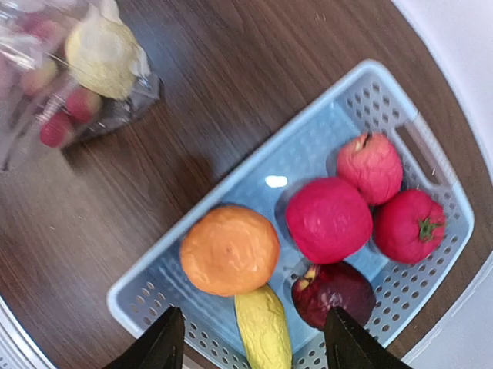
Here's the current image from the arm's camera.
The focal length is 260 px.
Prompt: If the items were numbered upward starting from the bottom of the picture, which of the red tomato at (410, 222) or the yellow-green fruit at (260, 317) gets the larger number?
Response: the red tomato

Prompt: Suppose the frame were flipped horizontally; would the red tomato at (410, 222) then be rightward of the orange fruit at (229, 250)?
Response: no

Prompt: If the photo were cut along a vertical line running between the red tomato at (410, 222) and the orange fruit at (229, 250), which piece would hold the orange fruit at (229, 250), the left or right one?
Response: left

